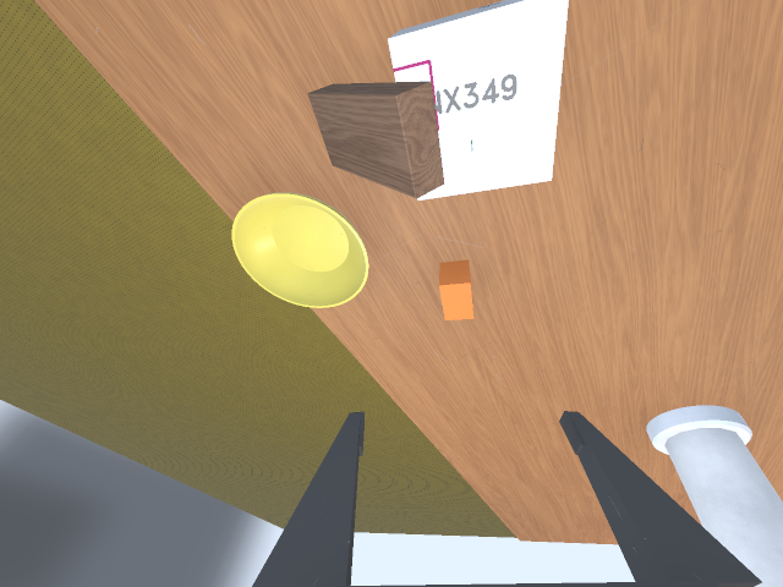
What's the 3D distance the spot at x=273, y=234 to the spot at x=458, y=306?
16.4 centimeters.
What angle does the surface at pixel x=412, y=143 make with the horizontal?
41 deg.
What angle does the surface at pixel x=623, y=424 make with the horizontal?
0 deg.
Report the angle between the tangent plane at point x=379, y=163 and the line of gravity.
42 deg.
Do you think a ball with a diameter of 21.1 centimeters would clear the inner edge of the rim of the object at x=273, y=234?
No.
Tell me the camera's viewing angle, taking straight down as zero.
43 deg.
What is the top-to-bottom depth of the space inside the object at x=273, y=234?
2.5 centimeters.
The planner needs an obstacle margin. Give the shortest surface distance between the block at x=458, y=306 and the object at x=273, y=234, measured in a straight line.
5.6 centimeters.
